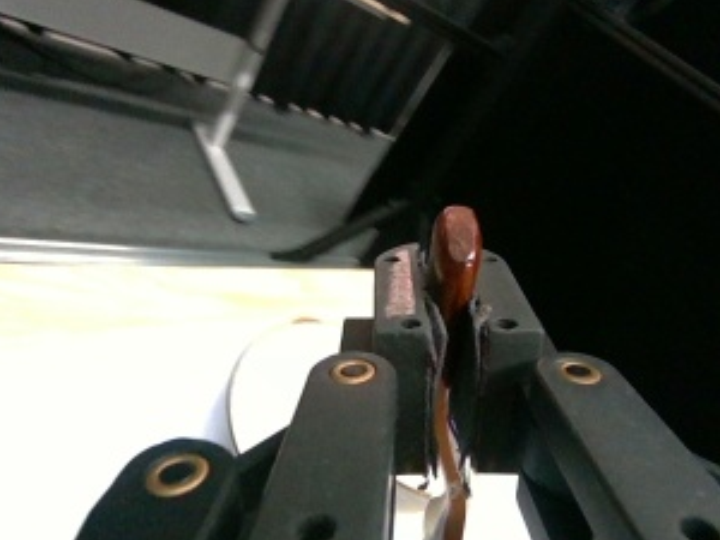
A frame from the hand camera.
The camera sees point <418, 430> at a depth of 3.3 inches.
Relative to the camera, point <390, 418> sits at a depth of 2.5 inches.
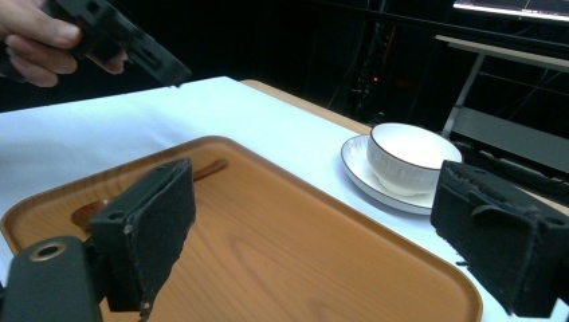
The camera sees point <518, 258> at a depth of 2.5 inches.
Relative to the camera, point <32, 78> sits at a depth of 10.6 inches.
